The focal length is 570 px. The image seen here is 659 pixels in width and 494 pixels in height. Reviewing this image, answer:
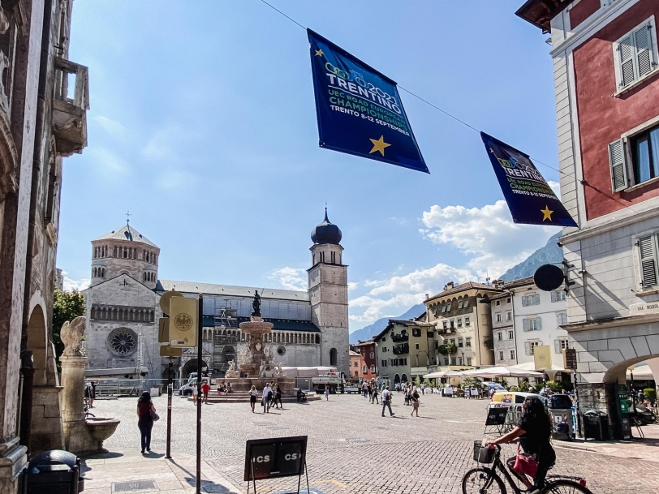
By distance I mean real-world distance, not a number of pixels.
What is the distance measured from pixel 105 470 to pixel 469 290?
194 ft

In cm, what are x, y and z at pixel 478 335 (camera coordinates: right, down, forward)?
(1732, 1027, 6533)

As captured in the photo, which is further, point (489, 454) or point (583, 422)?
point (583, 422)

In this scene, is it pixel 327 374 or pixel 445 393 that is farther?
pixel 327 374

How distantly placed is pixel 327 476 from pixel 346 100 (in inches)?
291

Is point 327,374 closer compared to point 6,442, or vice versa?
point 6,442

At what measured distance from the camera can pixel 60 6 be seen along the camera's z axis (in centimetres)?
1244

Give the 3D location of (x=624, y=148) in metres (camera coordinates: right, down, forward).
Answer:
(8.41, -2.80, 15.90)

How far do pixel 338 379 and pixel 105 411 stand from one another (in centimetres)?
4509

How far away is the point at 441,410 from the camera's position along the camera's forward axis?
33.4 meters

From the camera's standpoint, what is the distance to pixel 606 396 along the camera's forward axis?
1639 cm

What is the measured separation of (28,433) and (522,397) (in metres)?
19.8

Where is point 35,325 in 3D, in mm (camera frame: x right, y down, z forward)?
(-6324, 1694, 12392)

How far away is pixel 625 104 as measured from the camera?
16181 millimetres

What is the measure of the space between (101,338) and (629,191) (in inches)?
3036

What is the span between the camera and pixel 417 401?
28.3 metres

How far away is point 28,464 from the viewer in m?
7.41

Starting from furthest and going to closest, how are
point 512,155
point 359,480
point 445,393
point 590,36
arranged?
point 445,393, point 590,36, point 512,155, point 359,480

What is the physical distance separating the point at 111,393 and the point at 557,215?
5556 cm

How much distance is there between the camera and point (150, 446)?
54.8ft

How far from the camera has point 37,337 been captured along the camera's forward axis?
12.8 meters

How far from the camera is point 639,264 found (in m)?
15.0

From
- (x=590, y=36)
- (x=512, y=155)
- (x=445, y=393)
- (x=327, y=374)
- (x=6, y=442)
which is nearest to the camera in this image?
(x=6, y=442)
